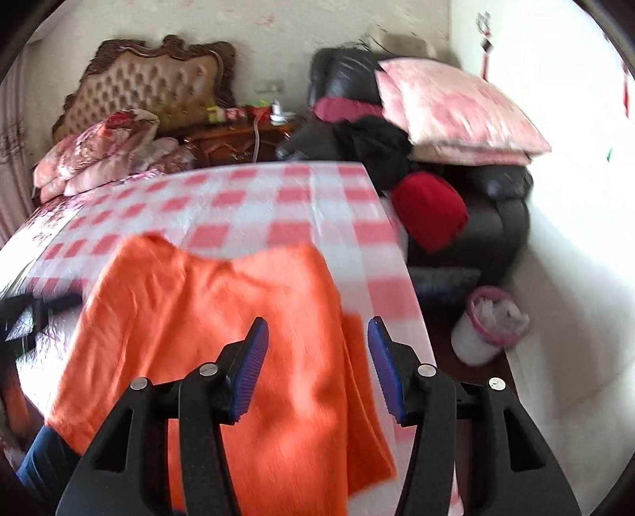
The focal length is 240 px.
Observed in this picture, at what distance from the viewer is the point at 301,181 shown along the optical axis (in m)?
0.444

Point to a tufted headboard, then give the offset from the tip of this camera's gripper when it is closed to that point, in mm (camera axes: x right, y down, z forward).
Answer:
(159, 83), offset (-1039, -1214, 878)

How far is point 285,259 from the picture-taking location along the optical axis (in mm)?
198

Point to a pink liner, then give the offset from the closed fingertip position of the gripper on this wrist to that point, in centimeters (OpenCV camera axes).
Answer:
(487, 325), offset (54.7, 16.0, 50.9)

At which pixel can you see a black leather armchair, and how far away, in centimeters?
(495, 214), 63.6 centimeters

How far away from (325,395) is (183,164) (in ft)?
4.298

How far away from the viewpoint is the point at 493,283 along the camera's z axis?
2.510ft

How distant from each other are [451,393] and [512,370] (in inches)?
39.83

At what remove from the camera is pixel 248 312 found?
7.05 inches

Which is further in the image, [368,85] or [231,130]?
[231,130]

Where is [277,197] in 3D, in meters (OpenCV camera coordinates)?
(-0.069, -0.112, 0.397)

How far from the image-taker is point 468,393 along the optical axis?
6.7 centimetres

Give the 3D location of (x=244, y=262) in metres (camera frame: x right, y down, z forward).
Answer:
(-0.066, -0.002, 0.213)

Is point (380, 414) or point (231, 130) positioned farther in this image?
point (231, 130)

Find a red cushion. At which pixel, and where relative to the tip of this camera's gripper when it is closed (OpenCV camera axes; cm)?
[433,210], offset (28.6, -17.2, 42.5)

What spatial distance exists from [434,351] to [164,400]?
945mm

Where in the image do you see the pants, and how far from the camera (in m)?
[221, 301], 0.188 m

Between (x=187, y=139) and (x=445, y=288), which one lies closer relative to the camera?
(x=445, y=288)

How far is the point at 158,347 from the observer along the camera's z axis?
0.536ft

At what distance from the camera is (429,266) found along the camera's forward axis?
0.745 metres

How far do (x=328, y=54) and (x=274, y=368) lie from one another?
4.490 feet

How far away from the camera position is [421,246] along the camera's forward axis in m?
0.631
